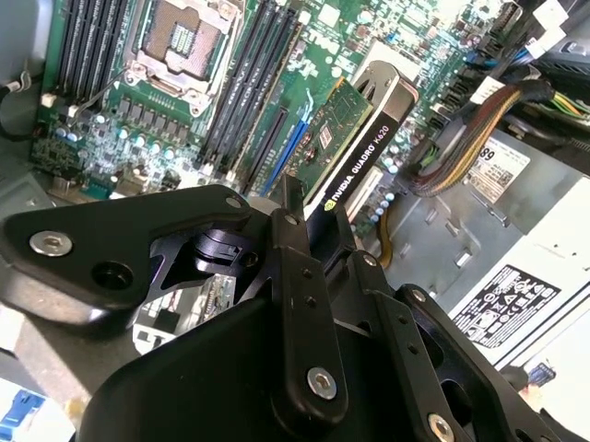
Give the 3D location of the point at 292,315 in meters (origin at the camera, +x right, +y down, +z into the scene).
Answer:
(0.000, 0.020, 0.075)

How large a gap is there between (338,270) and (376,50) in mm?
229

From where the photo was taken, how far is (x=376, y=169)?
335mm

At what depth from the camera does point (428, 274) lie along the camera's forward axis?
0.28 metres

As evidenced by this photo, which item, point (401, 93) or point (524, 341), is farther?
point (524, 341)

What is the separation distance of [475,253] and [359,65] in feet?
0.57

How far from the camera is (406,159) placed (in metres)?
0.33

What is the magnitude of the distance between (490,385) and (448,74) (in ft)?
0.94

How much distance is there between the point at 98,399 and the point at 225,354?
0.02 meters

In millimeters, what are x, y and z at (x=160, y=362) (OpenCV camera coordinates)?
(-22, 24, 60)

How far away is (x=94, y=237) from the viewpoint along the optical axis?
72 mm

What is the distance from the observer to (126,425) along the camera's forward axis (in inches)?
1.96

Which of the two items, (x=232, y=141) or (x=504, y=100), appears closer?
(x=504, y=100)

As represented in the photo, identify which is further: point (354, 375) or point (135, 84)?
point (135, 84)

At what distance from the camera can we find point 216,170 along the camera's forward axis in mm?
324

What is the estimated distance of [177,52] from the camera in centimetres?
28.7

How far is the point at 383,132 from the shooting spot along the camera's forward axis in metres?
0.12
